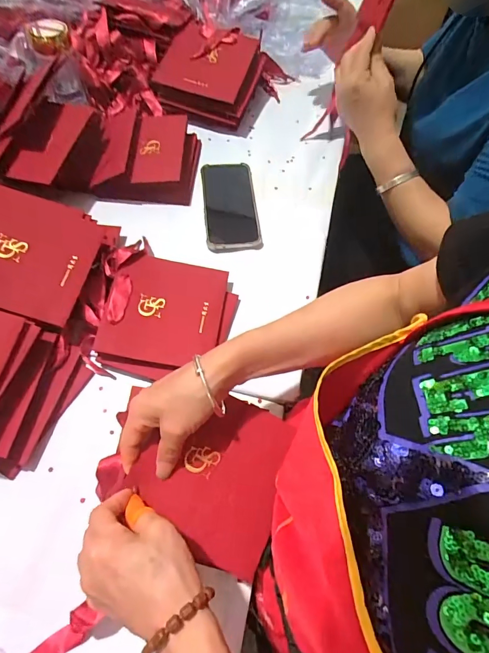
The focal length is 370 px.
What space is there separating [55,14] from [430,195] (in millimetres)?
700

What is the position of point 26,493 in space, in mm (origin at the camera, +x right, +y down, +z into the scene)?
(-234, 180, 402)

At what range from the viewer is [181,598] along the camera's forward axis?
0.240 m

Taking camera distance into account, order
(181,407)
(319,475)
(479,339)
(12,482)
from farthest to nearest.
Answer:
(12,482) > (181,407) > (319,475) > (479,339)

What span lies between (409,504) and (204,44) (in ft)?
2.423

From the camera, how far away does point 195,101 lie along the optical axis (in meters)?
0.611

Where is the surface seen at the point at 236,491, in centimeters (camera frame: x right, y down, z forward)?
(-0.7, 14.8, 33.6)

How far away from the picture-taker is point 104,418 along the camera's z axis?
437 millimetres

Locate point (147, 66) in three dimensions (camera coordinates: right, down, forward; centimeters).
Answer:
(-15.9, -42.6, 61.3)

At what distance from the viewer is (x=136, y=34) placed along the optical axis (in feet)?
2.036

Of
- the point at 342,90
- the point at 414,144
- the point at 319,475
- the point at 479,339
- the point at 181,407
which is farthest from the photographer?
the point at 414,144

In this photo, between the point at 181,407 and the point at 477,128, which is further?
the point at 477,128

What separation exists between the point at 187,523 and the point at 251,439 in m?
0.090

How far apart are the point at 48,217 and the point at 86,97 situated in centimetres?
29.6

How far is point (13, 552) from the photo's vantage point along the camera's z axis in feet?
1.253

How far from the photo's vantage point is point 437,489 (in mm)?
158

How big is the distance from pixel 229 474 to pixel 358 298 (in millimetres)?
199

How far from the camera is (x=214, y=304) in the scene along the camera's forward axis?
0.481 metres

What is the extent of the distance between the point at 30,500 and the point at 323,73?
85.7 centimetres

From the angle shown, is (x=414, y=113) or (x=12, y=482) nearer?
(x=12, y=482)

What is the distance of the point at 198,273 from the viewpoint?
19.35 inches

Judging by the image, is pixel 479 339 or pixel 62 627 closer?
pixel 479 339

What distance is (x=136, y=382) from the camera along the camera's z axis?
0.453 m
